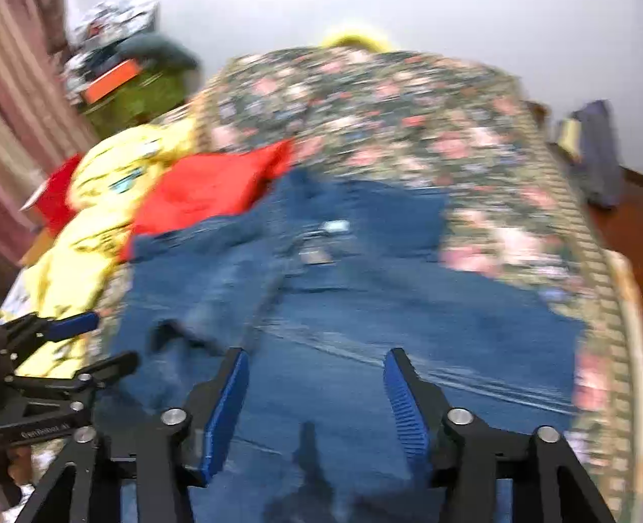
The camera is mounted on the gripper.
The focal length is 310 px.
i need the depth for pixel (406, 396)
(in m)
0.087 m or so.
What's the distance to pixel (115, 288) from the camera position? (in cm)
I'd estimate 42.7 cm.
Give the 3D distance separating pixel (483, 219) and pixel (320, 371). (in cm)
It comes to 24.1 cm.
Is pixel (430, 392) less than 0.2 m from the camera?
Yes
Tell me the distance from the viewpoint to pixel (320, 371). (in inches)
It's 8.8 in away.
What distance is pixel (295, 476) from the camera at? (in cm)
I'd say 17.0 cm.
